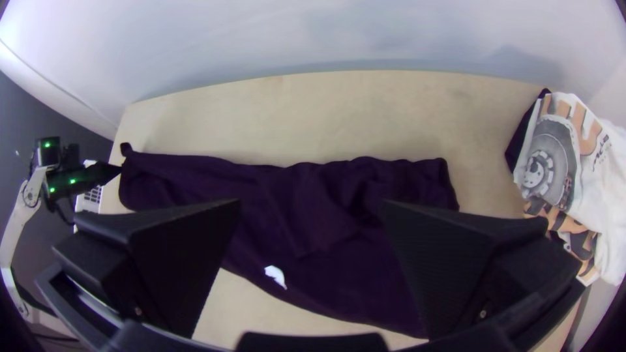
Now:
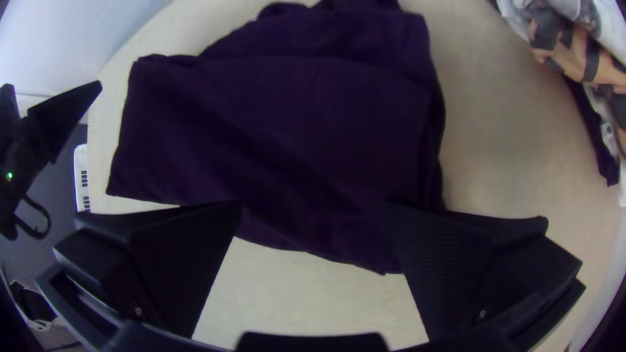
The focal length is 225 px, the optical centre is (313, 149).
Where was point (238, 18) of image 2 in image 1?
[326, 143]
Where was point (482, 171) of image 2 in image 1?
hidden
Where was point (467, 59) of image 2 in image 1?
[482, 213]
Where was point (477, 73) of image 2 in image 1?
hidden
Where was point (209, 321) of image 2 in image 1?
out of view
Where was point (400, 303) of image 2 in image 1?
out of view
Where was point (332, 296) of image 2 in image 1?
out of view
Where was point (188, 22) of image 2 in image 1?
[267, 118]
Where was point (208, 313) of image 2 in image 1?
out of view
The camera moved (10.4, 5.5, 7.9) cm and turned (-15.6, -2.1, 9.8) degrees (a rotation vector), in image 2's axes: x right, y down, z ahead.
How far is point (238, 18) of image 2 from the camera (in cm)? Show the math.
In image 1: (326, 143)
Lens distortion: too large to triangulate
Depth ≈ 21.2 cm
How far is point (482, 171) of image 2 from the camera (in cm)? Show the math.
In image 1: hidden, so can't triangulate
Depth ≈ 13.1 cm
